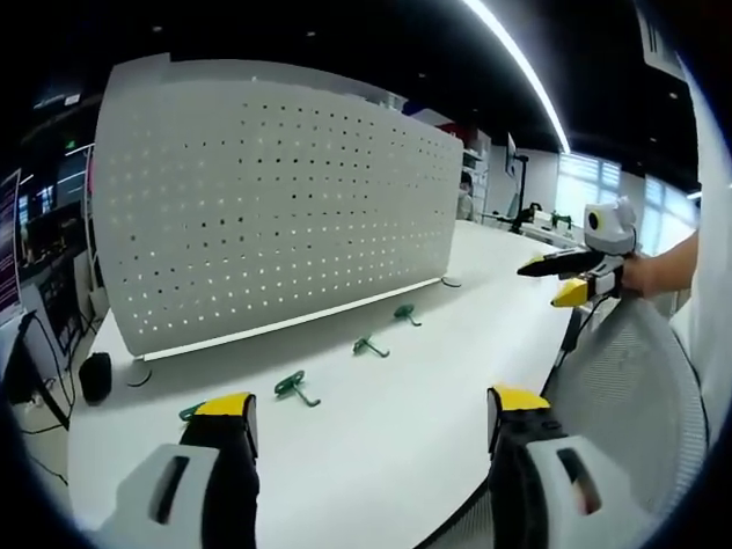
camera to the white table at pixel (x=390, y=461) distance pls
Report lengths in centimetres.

approximately 18 centimetres

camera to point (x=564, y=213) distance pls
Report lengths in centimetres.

approximately 411 centimetres

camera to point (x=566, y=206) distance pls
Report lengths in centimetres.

approximately 404 centimetres

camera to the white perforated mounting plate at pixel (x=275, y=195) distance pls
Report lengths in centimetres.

approximately 31 centimetres

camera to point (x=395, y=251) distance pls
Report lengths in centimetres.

approximately 49 centimetres

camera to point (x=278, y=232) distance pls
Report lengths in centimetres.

approximately 33 centimetres

